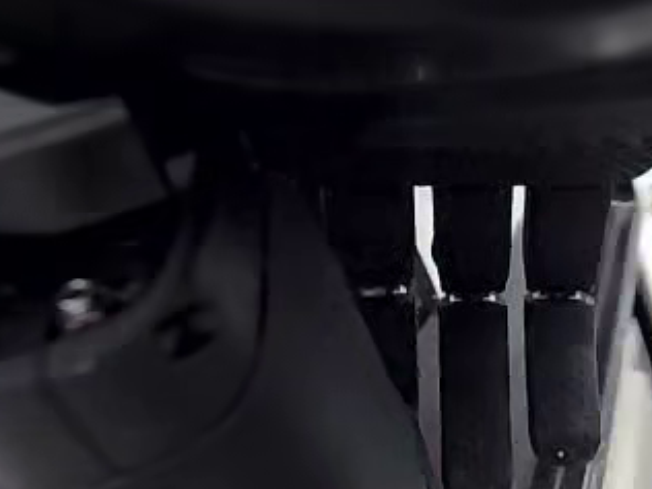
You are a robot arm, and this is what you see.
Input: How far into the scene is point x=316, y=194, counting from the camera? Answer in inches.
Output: Approximately 3in
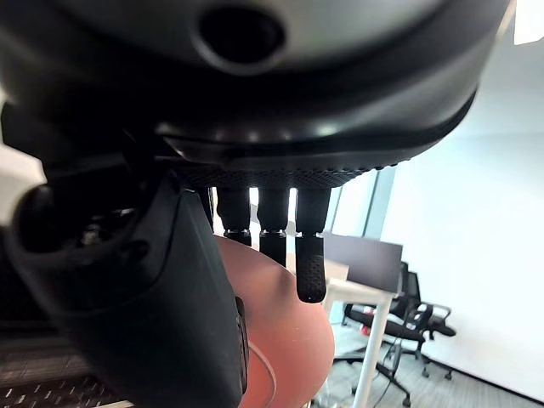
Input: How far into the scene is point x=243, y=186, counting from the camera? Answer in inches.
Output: Approximately 4in
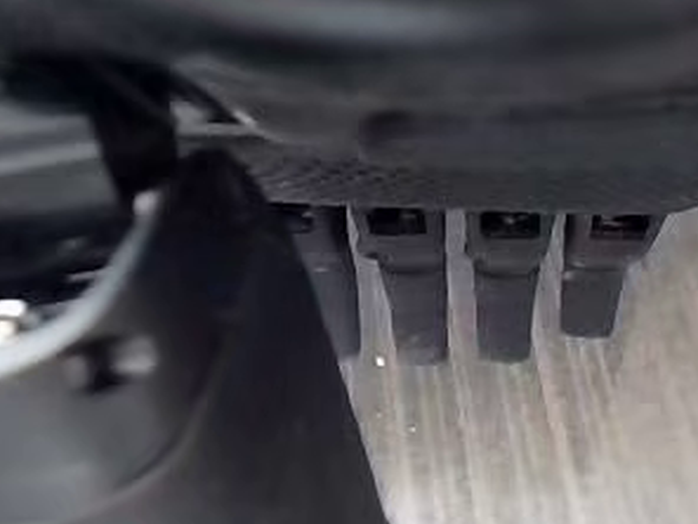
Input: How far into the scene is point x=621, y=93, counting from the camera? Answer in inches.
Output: Approximately 2in
